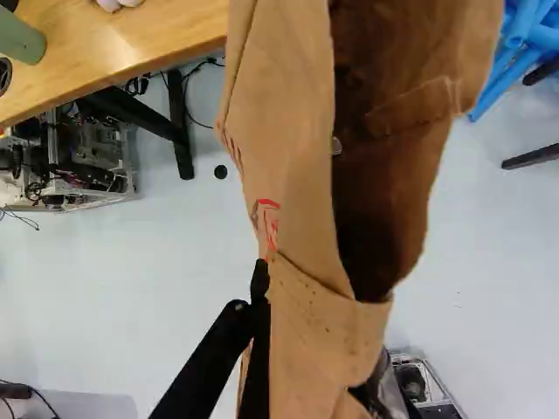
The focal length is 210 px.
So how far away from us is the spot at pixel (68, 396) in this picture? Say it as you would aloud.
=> One hundred twenty-six centimetres.
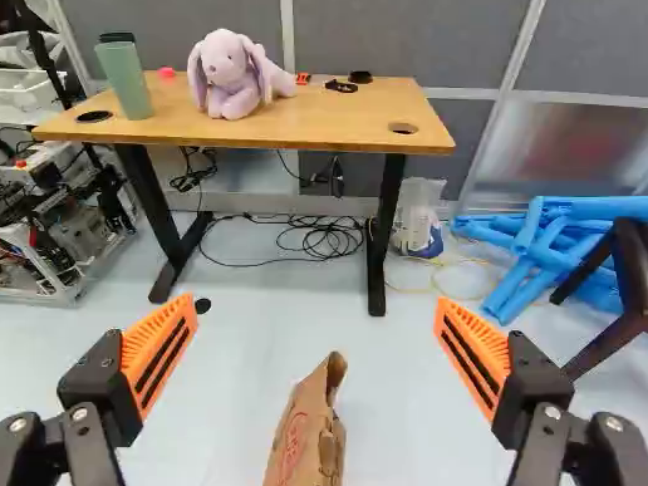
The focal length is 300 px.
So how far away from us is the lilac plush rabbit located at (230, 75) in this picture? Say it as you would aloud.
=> Seventy-three centimetres.
